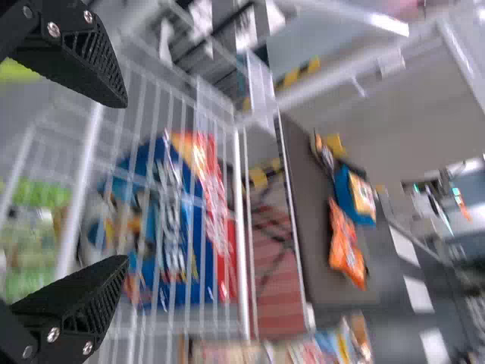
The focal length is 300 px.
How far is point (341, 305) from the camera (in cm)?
108.4
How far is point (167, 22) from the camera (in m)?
2.126
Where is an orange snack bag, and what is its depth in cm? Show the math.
Location: (345, 259)
Edge pixels: (329, 200), (352, 281)
Span in the image = sqrt((352 - 329)^2 + (281 - 200)^2) = 84 px
Real span ≈ 34.2 cm
Depth = focal length * real span / span in the image = 300 * 34.2 / 84 = 122.1 cm
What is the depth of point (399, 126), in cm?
156.4
